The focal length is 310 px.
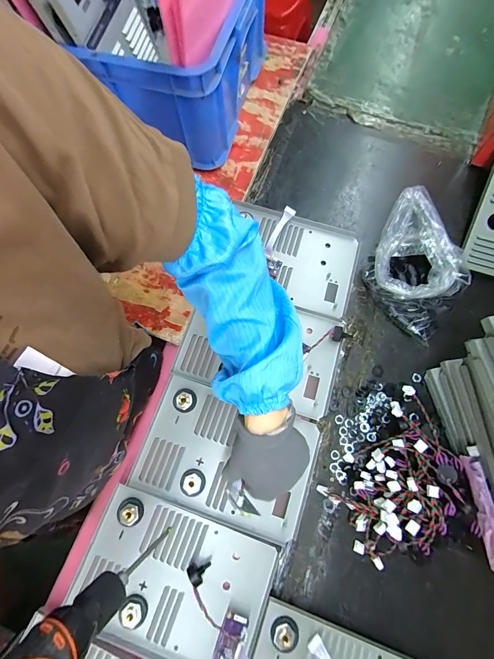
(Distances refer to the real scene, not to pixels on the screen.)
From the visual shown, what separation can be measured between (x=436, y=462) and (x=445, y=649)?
24.2cm

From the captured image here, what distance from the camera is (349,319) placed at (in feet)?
1.877

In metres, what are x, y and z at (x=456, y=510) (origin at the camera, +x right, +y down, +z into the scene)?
(0.296, 0.256, 0.441)

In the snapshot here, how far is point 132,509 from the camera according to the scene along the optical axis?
467mm

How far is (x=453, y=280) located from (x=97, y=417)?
1.886 feet

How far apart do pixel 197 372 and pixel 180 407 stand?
2.52 inches

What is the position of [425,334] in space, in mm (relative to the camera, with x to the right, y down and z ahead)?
(310, 9, 541)

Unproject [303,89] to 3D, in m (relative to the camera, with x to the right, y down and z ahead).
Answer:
(0.135, -0.576, 0.745)

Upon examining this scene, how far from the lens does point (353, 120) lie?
72.2cm

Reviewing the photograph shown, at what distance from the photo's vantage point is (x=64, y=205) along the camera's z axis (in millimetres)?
182

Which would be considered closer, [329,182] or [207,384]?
[207,384]

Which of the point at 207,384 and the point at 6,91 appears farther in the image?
the point at 207,384

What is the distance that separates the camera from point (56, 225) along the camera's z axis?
0.176m

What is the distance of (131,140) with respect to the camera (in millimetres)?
202

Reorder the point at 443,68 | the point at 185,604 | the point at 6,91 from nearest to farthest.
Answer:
the point at 6,91, the point at 185,604, the point at 443,68

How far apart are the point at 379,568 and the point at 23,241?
1.826 ft

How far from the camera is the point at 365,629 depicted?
1.431 feet

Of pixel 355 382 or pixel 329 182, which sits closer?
pixel 355 382

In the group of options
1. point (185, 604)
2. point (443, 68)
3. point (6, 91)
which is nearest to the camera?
point (6, 91)

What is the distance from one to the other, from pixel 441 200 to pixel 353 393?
459mm

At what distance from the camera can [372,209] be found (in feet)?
2.108

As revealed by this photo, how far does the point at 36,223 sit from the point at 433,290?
0.534 meters

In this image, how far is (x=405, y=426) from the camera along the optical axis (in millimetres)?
487
